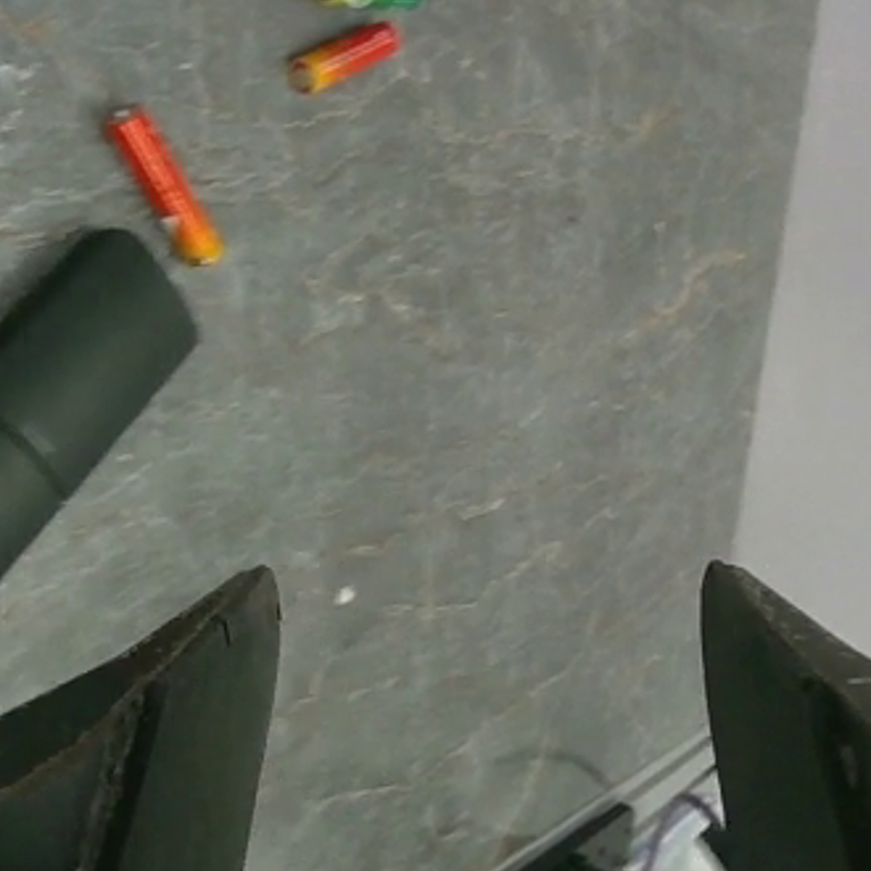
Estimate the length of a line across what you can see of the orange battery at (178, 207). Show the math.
Actual size ≈ 4.3 cm
Endpoints: (120, 110), (211, 262)
Apparent size = √((211 − 120)² + (262 − 110)²) = 177 px
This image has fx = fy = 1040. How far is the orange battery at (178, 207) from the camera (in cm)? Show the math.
Distance = focal length × actual size / apparent size = 1040 × 4.3 / 177 = 25.3 cm
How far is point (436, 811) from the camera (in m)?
0.442
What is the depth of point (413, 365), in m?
0.372
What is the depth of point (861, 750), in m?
0.085
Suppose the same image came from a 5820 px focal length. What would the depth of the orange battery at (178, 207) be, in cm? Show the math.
Distance = focal length × actual size / apparent size = 5820 × 4.3 / 177 = 141.4 cm
